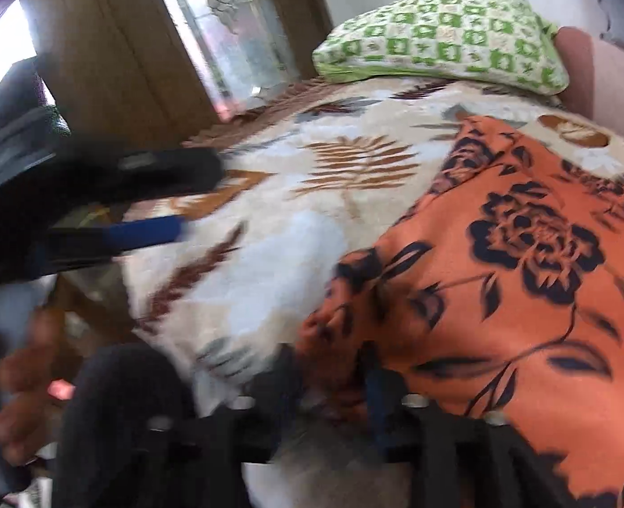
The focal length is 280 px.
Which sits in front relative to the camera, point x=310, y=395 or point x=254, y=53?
point x=310, y=395

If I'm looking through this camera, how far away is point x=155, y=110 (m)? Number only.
0.649

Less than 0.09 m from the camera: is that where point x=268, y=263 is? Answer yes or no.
No

